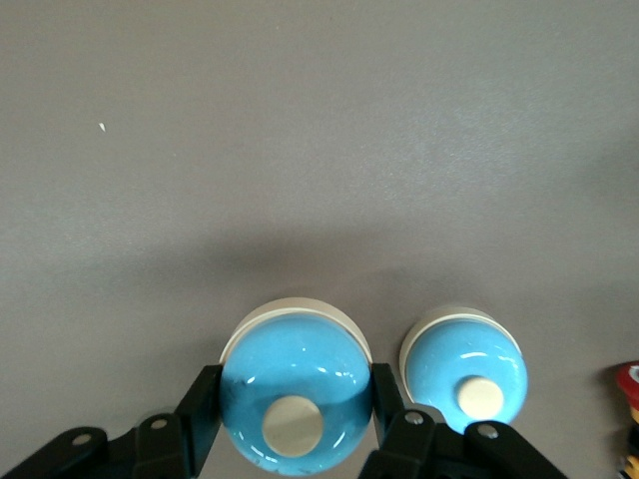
Tell me how far into the scene the blue dome bell at (295, 399) sits, measured from the camera.
Around 0.122 m.
Is it pixel (318, 314) or pixel (443, 230) that's farther from the camera?
Pixel (443, 230).
distance from camera to pixel (104, 288)?
Estimated at 0.227 m.
Give me the range from the camera to pixel (364, 379).
0.135 m or so.
Estimate the distance that separates the blue dome bell at (295, 399) and pixel (443, 230).
0.127 m
